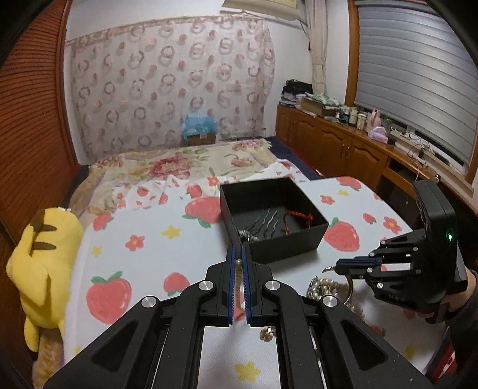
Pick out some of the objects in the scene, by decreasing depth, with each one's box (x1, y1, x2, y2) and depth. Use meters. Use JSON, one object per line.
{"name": "wooden cabinet", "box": [275, 107, 294, 145], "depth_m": 2.053}
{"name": "cardboard box", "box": [183, 133, 216, 146], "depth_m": 1.829}
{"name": "wooden cabinet", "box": [312, 125, 350, 177], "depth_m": 1.524}
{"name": "cardboard box", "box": [300, 98, 338, 117], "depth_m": 1.483}
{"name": "wooden cabinet", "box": [344, 138, 387, 190], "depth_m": 1.167}
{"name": "black open box", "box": [220, 177, 328, 264], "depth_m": 0.320}

